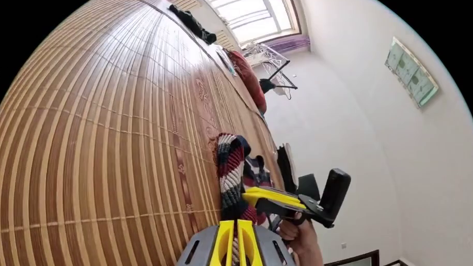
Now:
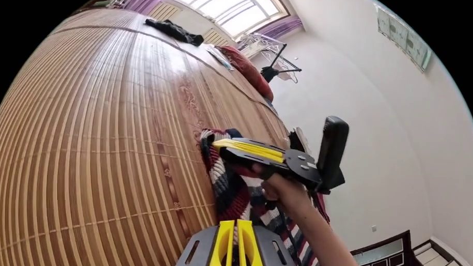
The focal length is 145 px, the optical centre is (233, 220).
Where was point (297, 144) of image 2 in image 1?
[284, 159]
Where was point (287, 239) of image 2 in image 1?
hidden
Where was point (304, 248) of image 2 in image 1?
hidden
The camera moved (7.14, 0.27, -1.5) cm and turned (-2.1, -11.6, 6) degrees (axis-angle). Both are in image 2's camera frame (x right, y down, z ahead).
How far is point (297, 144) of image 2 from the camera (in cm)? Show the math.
In image 1: (284, 159)
Lens distortion: too large to triangulate
Estimated depth: about 105.2 cm
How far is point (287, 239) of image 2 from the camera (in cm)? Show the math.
In image 1: hidden, so can't triangulate
Estimated depth: about 54.9 cm
